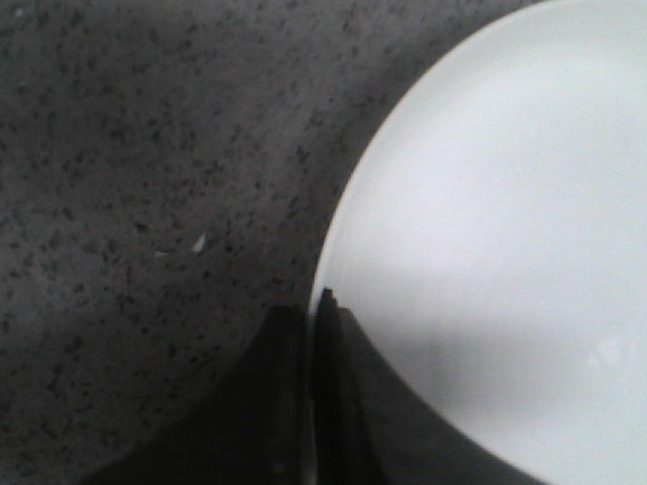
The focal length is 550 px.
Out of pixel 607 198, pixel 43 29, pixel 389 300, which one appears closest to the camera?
pixel 43 29

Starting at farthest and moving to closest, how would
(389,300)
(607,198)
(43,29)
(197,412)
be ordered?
(607,198)
(389,300)
(43,29)
(197,412)

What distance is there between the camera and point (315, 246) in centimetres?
14.5

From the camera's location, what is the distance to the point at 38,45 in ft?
0.417

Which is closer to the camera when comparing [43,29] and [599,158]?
[43,29]

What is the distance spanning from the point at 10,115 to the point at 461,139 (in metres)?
0.117

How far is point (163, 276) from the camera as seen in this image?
13.4cm

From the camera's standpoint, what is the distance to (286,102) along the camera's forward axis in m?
0.143

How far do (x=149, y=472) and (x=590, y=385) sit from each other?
0.154m

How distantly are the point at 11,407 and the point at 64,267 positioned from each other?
3.3cm

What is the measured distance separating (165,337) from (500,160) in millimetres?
106

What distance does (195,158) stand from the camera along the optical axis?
0.137 metres

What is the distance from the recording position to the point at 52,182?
127 mm

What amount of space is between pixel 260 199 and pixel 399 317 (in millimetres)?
51

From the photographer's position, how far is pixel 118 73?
132 mm

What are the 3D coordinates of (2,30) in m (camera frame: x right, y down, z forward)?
(-0.074, -0.049, 0.125)

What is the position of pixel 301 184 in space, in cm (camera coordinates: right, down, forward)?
(-0.6, -1.5, 14.4)

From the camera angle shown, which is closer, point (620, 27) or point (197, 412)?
point (197, 412)

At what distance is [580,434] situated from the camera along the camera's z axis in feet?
0.571

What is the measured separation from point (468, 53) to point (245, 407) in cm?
11.7

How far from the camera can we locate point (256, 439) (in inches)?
2.75

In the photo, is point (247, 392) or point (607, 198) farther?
point (607, 198)

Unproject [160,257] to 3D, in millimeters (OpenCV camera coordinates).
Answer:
(-40, 4, 134)
